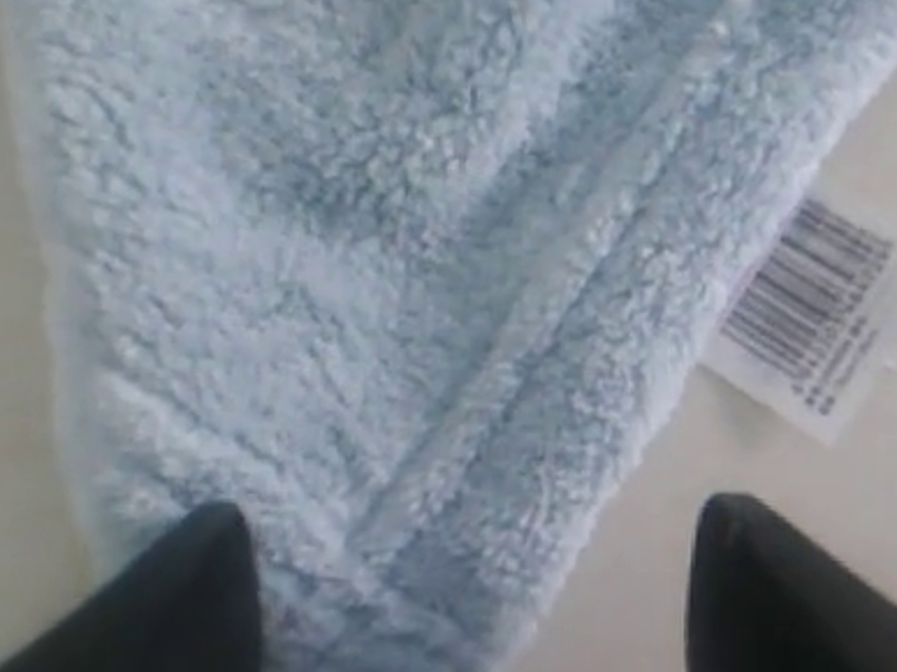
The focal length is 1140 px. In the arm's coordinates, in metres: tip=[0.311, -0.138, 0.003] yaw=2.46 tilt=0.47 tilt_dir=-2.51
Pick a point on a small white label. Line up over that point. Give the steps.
Small white label: at (805, 337)
Spot straight below the gripper: (472, 615)
Error right in the picture ~ 0.045 m
Error up in the picture ~ 0.034 m
Picture right, in the arm's axes = (cos(yaw), sin(yaw)) = (cos(2.46), sin(2.46)) = (-0.777, 0.630)
Picture up, in the arm's axes = (-sin(yaw), cos(yaw)) = (-0.630, -0.777)
Move = error right * picture right + error up * picture up = 0.045 * (-0.777, 0.630) + 0.034 * (-0.630, -0.777) = (-0.056, 0.002) m
Target = tip + move = (0.311, -0.138) + (-0.056, 0.002) = (0.255, -0.136) m
Distance to move = sqrt((-0.056)**2 + 0.002**2) = 0.056 m
Lined up already (within 0.02 m)? 0.056 >= 0.02, so no
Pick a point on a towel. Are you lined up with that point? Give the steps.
Towel: at (418, 128)
Spot straight below the gripper: (472, 615)
Error right in the picture ~ -0.008 m
Error up in the picture ~ 0.056 m
Picture right, in the arm's axes = (cos(yaw), sin(yaw)) = (cos(2.46), sin(2.46)) = (-0.777, 0.630)
Picture up, in the arm's axes = (-sin(yaw), cos(yaw)) = (-0.630, -0.777)
Move = error right * picture right + error up * picture up = -0.008 * (-0.777, 0.630) + 0.056 * (-0.630, -0.777) = (-0.029, -0.049) m
Target = tip + move = (0.311, -0.138) + (-0.029, -0.049) = (0.282, -0.187) m
Distance to move = sqrt((-0.029)**2 + (-0.049)**2) = 0.057 m
Lined up (within 0.02 m)? 0.057 >= 0.02, so no
